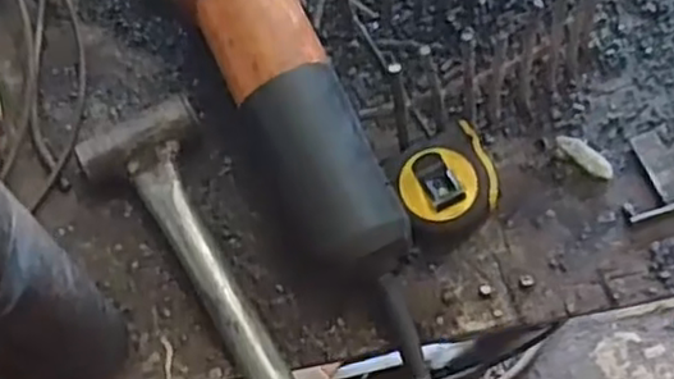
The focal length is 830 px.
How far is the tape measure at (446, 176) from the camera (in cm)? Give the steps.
Edges: (416, 145), (464, 239)
Real span ≈ 5.9 cm
Apparent span = sqrt((464 - 416)^2 + (239 - 145)^2) = 106 px
Distance = focal length * real span / apparent span = 830 * 5.9 / 106 = 46.2 cm
